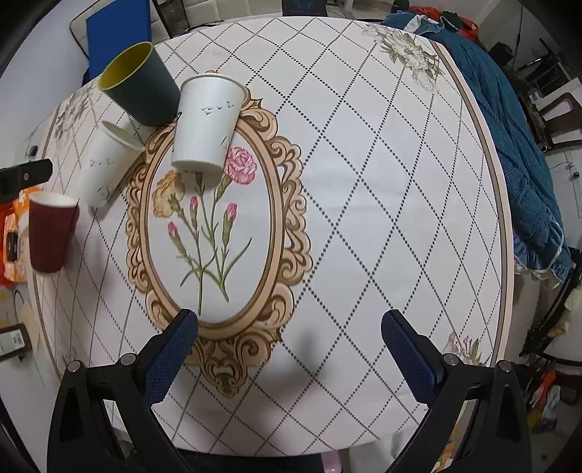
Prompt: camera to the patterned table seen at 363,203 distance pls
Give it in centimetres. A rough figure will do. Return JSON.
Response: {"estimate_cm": 23}

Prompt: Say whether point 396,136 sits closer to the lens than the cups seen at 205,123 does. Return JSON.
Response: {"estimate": false}

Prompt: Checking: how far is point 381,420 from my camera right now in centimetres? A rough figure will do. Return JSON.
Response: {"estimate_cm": 22}

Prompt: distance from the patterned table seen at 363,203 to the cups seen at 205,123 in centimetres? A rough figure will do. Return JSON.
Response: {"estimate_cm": 18}

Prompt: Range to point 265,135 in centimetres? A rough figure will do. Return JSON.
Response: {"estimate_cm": 23}

